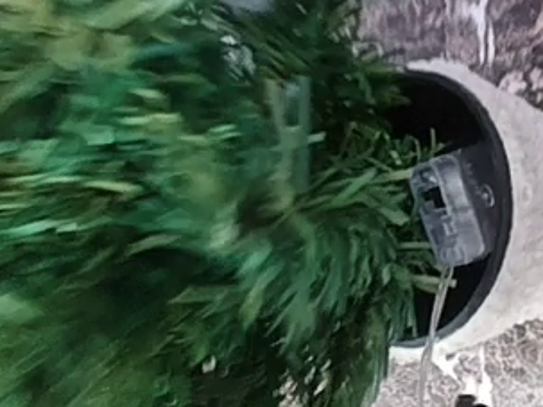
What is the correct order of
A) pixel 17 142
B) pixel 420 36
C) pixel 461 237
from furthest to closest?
pixel 420 36
pixel 461 237
pixel 17 142

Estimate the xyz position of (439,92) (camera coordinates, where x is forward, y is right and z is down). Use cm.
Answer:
(19.4, 5.5, -3.6)

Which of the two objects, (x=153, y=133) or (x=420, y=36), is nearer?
(x=153, y=133)

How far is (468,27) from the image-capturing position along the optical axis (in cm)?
26.8

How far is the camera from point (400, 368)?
297mm

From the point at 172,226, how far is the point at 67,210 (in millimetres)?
18

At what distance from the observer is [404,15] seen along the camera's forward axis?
0.307 meters

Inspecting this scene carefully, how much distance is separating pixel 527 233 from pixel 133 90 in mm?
127

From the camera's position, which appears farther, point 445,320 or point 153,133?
point 445,320

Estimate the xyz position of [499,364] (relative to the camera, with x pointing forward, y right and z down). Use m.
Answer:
(0.246, 0.096, 0.071)

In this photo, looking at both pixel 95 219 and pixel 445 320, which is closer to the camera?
pixel 95 219

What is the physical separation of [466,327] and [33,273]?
0.436 feet

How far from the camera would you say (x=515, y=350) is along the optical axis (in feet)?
0.786

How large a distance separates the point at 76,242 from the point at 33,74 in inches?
1.12

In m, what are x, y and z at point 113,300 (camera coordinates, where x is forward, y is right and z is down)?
(0.104, -0.027, 0.017)

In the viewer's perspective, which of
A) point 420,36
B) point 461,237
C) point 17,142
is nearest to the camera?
point 17,142

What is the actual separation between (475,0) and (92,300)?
0.233 m

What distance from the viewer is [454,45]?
0.907ft

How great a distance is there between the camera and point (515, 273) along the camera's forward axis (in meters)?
0.172

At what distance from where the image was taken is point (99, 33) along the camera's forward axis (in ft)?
0.297

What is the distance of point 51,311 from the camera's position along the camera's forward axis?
100mm

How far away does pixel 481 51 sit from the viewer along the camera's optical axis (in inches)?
10.28

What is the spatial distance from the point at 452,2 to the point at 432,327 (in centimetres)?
16.9
